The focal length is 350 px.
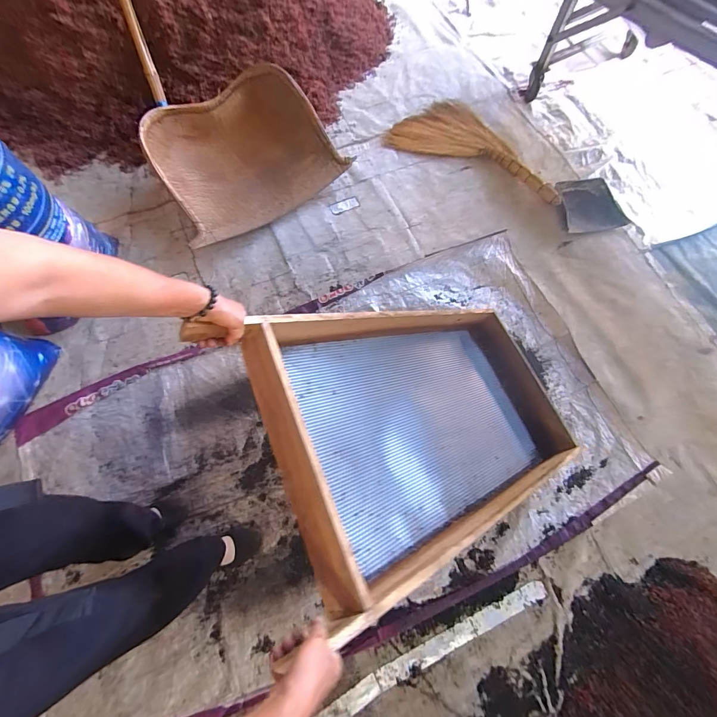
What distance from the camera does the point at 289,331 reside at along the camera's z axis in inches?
27.00

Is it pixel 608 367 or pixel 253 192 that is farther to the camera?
pixel 253 192

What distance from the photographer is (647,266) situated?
131.2cm

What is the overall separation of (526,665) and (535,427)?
2.030 feet

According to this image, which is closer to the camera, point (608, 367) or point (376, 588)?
point (376, 588)

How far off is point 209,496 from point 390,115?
1696 mm

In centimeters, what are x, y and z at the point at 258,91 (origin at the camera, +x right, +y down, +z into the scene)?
(-40.1, -107.3, 141.6)

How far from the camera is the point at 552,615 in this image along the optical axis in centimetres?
95.7

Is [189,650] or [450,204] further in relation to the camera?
[450,204]

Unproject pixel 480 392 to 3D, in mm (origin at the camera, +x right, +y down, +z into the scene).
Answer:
(371, 102, 1067)

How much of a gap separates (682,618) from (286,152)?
198.9 centimetres

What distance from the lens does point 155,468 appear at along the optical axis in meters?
1.069

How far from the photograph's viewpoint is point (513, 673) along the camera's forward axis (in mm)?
918

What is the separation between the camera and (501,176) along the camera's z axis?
4.620ft

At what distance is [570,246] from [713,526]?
3.240ft

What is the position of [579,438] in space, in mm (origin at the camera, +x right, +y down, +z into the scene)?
(703, 253, 1120)

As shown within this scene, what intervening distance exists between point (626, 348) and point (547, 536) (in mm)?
688

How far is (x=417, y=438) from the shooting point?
85.8 cm

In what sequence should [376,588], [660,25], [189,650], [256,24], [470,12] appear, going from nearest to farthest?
[376,588] → [189,650] → [660,25] → [256,24] → [470,12]

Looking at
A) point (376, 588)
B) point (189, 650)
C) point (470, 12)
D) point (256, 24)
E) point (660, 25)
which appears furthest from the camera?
point (470, 12)

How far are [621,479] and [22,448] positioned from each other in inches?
71.35

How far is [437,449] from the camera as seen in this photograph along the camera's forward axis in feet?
2.841

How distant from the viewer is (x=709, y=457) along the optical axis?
42.39 inches
